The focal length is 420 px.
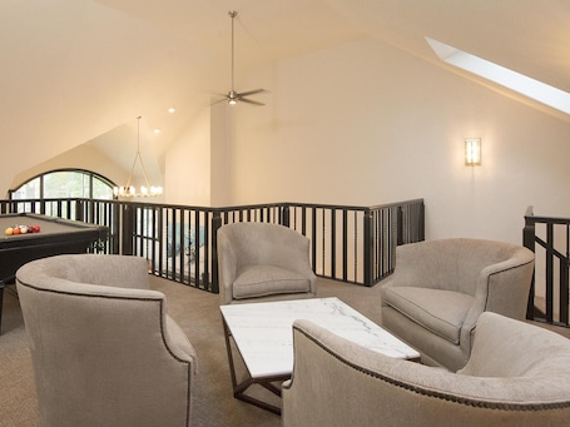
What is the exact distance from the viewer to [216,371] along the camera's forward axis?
8.56 feet

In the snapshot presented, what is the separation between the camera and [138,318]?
1620 millimetres

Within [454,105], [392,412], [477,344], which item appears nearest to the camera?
[392,412]

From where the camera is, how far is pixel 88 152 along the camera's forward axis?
10.4 metres

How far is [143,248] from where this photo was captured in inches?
225

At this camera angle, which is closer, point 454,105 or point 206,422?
point 206,422

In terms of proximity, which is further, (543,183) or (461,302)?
(543,183)

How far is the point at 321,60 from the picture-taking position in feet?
23.9

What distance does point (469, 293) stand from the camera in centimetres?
302

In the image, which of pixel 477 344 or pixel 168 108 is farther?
pixel 168 108

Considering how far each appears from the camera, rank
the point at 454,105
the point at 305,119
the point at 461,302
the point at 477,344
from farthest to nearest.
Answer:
1. the point at 305,119
2. the point at 454,105
3. the point at 461,302
4. the point at 477,344

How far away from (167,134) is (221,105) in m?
1.31

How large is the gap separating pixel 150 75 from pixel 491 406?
6.99 m

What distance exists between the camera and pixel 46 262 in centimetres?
196

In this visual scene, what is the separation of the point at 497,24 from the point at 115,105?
19.3 feet

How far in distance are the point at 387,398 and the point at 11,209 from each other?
699 cm

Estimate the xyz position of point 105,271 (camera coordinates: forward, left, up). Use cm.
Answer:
(231, 103, -33)

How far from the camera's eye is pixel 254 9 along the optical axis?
547 cm

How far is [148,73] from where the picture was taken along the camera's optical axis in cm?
669

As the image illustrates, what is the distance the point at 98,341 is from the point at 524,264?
7.94 feet

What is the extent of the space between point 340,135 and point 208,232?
3260mm

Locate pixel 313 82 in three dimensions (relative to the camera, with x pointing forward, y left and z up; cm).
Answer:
(740, -47, 227)

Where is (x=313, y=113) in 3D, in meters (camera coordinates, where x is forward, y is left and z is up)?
(7.43, -0.47, 1.74)
